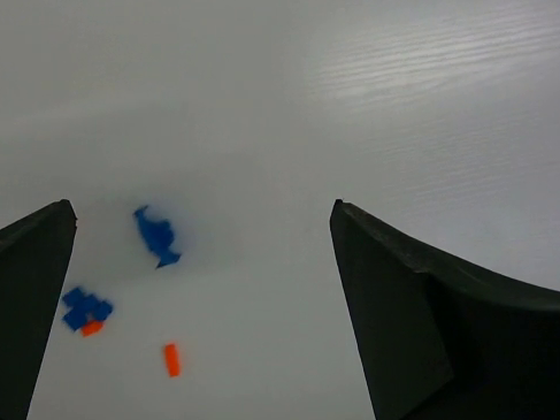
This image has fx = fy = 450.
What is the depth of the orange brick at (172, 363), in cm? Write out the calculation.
Actual size ≈ 2.8 cm
Edge pixels: (170, 343), (174, 376)
Size in the image = √((174 − 170)² + (376 − 343)²) = 33 px
Distance from the camera = focal length × actual size / size in the image = 450 × 2.8 / 33 = 38.2 cm
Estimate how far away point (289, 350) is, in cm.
36.0
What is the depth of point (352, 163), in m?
0.338
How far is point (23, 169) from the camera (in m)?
0.361
